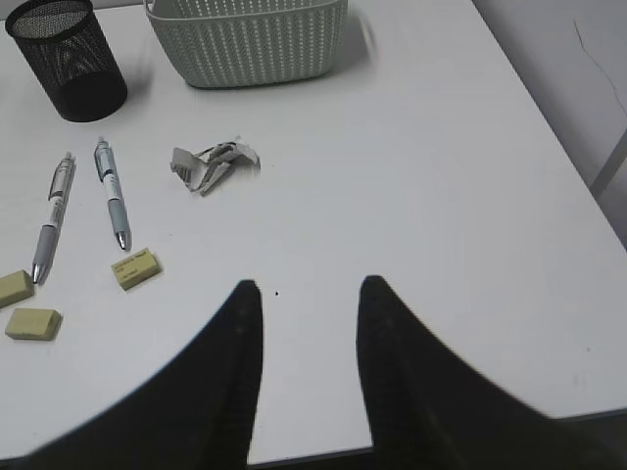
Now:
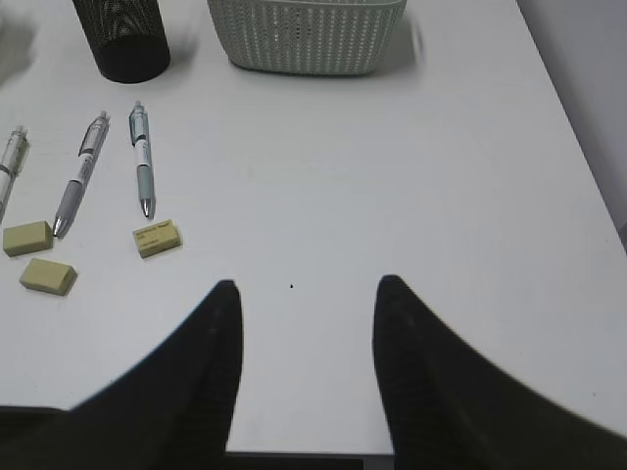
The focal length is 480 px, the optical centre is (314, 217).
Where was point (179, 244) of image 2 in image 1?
[159, 271]
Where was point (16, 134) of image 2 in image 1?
out of view
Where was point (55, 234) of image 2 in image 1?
[35, 281]
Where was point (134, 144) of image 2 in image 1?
[102, 180]
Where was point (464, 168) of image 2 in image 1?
[431, 151]
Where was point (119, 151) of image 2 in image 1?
[87, 189]
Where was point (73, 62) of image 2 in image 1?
[32, 109]
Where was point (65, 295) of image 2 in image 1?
[52, 340]
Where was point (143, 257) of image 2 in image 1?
[125, 289]
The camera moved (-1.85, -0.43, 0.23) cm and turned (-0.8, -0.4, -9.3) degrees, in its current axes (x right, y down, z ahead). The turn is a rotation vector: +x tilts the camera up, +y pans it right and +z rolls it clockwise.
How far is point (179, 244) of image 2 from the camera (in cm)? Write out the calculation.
In image 1: (159, 271)
Lens distortion: small
Without the rotation = (159, 271) rotated by (0.8, 0.4, 9.3) degrees = (157, 239)
Shift in x = 157 - 179 = -22 px
Pixels from centre = 157 - 314 = -157 px
Depth = (focal length * move right - pixels from centre * move ahead) / shift = (480 * (-1.85) - (-157) * 0.23) / (-22) = (-888 - (-36.11)) / (-22) = -851.89 / (-22) = 38.7 cm
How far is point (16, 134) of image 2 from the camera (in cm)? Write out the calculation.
In image 1: out of view, so can't triangulate
Depth by eye ≈ 44.5 cm
